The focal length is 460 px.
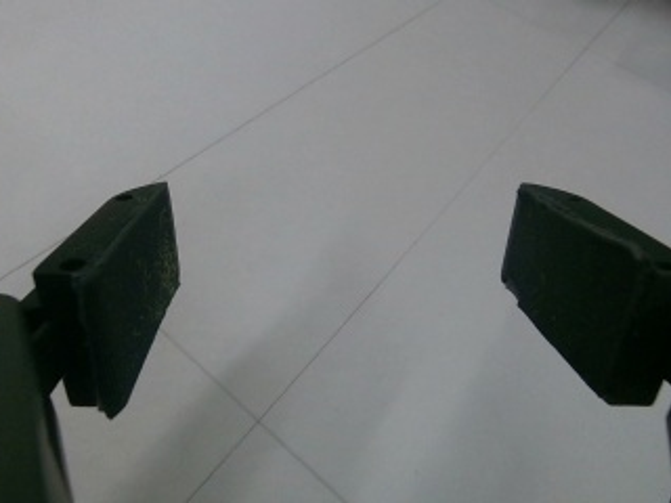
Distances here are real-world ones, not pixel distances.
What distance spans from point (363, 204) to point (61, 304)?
0.130 m

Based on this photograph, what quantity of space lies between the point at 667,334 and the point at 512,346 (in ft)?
0.279

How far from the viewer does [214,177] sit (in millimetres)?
178

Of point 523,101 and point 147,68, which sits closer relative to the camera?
point 147,68

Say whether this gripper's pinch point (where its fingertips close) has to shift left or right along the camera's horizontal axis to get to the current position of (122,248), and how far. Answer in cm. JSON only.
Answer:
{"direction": "left", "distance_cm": 3.7}

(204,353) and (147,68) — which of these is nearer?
(204,353)

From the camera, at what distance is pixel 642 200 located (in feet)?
0.716

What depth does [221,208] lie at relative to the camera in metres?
0.170

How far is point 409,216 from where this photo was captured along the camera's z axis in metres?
0.185

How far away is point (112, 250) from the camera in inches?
2.96

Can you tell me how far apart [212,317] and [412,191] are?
0.099 m

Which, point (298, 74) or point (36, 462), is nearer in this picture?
point (36, 462)

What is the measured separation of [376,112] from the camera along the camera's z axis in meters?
0.221

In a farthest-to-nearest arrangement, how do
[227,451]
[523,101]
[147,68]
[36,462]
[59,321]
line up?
[523,101], [147,68], [227,451], [59,321], [36,462]

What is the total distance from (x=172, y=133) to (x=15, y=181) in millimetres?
61

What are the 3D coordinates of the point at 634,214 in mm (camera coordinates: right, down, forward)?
(134, -17, 211)

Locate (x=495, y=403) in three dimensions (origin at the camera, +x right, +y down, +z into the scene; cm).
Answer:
(5.1, 4.8, 14.6)

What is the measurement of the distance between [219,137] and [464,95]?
0.132 meters

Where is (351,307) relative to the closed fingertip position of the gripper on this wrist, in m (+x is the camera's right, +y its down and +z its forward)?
(0.006, 0.024, 0.048)

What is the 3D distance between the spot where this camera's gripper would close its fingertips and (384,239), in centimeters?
7.1

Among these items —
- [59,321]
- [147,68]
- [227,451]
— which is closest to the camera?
[59,321]

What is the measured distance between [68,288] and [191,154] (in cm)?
12.5

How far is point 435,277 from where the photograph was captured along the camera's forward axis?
0.558 ft

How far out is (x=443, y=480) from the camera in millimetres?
130

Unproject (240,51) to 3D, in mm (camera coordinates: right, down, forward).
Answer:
(-49, -103, 230)

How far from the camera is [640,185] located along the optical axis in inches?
8.83

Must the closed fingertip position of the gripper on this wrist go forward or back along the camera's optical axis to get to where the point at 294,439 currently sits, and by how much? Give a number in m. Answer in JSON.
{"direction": "forward", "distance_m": 0.020}
